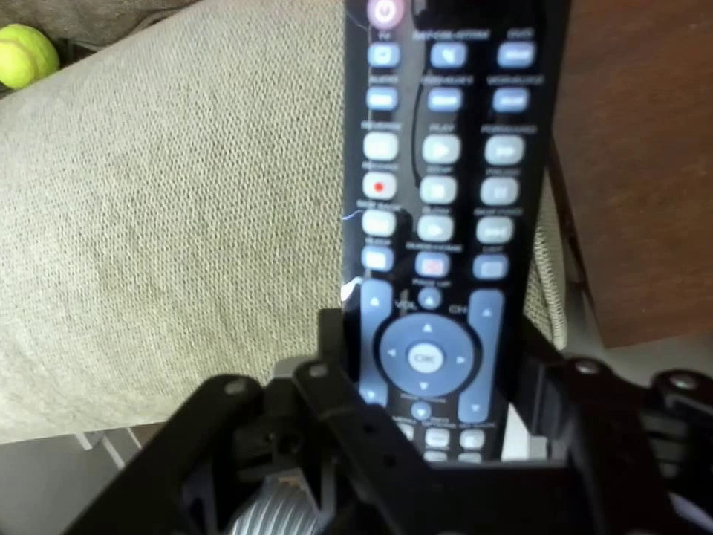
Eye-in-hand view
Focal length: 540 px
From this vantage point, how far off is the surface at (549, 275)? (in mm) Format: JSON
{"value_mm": 298}
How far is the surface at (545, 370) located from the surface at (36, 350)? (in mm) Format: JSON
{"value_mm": 354}
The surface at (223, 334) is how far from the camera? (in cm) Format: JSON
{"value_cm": 33.1}
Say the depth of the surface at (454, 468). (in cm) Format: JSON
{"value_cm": 9.0}
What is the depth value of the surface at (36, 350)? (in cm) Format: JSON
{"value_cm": 36.5}
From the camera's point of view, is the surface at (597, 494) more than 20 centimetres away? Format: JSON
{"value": false}
